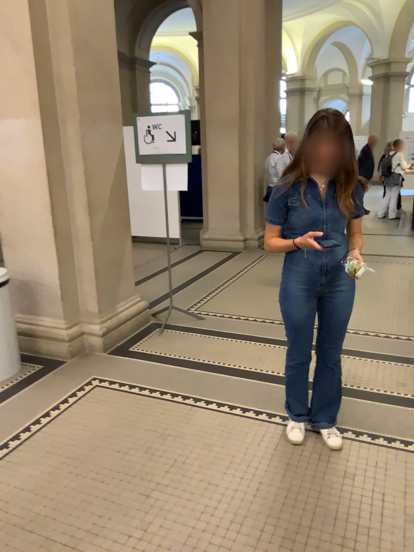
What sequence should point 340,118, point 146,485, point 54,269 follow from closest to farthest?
point 340,118 < point 146,485 < point 54,269

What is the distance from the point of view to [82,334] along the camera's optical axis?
357cm

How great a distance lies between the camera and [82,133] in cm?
327

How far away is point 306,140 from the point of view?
6.62 feet

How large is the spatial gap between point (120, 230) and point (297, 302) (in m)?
2.05

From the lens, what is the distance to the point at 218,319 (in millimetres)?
4168

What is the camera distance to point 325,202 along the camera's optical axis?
211 centimetres

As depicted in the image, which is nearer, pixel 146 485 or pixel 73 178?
pixel 146 485

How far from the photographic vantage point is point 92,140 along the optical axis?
3.41m

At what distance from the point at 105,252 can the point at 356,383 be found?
6.96 ft

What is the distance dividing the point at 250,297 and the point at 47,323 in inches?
81.1

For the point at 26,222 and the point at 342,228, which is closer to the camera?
the point at 342,228

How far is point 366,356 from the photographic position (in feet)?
11.0

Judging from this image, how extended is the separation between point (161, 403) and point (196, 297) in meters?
2.00

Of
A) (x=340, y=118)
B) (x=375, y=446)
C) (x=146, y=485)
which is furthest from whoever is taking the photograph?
(x=375, y=446)

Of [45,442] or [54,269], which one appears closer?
[45,442]

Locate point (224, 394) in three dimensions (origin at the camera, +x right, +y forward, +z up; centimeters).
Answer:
(10, 290, -76)

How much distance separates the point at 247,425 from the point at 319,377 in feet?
1.65

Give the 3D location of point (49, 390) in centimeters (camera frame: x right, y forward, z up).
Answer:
(-104, 299, -76)

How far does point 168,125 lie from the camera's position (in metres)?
3.78

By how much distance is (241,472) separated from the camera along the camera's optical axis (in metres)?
2.19

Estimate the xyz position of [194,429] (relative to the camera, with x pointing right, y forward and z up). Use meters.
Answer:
(-0.08, 2.54, -0.86)

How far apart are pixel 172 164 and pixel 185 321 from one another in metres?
1.39
